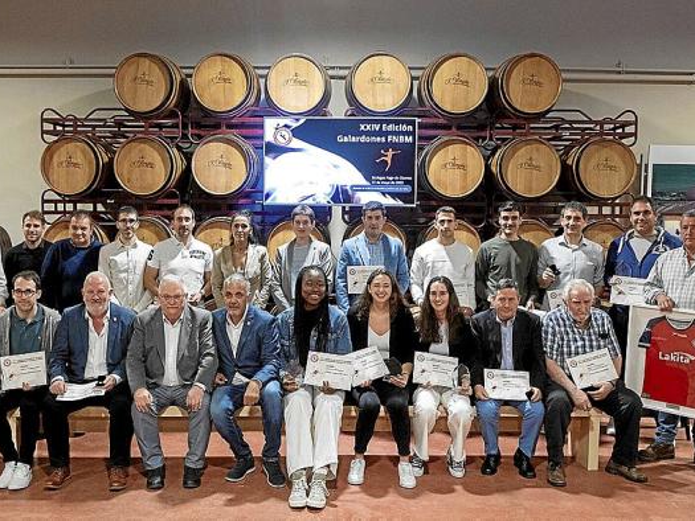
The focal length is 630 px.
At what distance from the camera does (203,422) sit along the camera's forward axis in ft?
11.9

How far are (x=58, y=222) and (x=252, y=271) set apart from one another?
216 centimetres

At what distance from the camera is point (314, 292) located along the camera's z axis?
372 cm

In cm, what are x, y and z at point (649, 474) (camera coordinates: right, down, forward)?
(187, 133, 403)

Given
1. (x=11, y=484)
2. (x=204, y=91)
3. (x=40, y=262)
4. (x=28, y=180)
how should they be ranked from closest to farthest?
1. (x=11, y=484)
2. (x=40, y=262)
3. (x=204, y=91)
4. (x=28, y=180)

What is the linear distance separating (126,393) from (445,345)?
6.36 ft

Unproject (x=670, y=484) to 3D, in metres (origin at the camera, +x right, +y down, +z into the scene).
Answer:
(1.92, 1.34, 3.86)

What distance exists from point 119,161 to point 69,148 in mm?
483

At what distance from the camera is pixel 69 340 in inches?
144

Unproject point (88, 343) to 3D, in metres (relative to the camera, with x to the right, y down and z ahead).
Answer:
(-1.53, 0.49, 3.67)

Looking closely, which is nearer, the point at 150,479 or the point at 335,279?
the point at 150,479

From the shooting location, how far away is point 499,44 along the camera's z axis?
22.3 ft

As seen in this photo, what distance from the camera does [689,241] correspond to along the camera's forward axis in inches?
163

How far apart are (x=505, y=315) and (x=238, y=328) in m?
1.63

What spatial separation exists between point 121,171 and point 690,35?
6.07 meters

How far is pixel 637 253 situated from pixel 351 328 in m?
2.29

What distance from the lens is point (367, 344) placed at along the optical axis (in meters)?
3.92

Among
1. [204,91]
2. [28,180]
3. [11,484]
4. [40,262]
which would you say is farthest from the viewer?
[28,180]

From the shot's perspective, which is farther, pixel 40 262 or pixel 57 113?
pixel 57 113

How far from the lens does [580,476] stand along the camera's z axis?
12.8ft

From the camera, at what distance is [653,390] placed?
4.12m

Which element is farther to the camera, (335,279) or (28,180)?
(28,180)

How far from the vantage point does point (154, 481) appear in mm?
3538
